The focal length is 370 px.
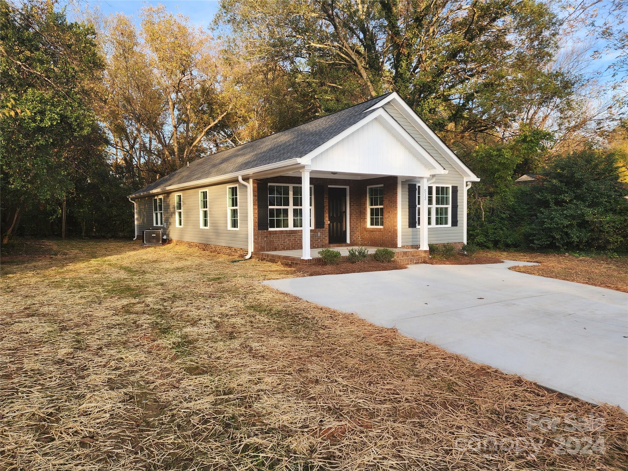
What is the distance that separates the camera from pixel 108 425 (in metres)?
2.29

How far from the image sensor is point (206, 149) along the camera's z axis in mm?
29109

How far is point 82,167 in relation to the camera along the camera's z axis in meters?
15.8

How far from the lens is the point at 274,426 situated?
2.27 metres

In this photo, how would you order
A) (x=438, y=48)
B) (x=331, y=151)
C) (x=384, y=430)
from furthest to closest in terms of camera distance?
(x=438, y=48), (x=331, y=151), (x=384, y=430)

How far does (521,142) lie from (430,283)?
12746mm

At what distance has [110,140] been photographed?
23.4 m

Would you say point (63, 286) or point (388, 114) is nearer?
point (63, 286)

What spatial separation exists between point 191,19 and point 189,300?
2242 cm

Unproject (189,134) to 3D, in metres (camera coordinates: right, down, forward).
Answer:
(-8.90, -7.23, 26.38)

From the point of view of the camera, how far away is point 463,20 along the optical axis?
63.4ft

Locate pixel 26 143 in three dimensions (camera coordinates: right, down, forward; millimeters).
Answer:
(-7130, -2275, 9109)

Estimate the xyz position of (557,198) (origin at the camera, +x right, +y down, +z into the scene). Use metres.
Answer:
(8.44, -1.28, 12.77)

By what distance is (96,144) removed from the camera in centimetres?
1502

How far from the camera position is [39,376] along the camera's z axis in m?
2.99

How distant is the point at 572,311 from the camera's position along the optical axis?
5.17 metres

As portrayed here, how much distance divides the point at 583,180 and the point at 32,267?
16.8 metres

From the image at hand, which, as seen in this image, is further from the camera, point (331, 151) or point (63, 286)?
point (331, 151)

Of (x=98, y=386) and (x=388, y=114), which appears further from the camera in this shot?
(x=388, y=114)

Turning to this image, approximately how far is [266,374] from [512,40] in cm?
2280

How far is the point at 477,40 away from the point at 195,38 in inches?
642

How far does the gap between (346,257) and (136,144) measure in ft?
78.9

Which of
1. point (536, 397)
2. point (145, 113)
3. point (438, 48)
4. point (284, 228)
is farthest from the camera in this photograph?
point (145, 113)
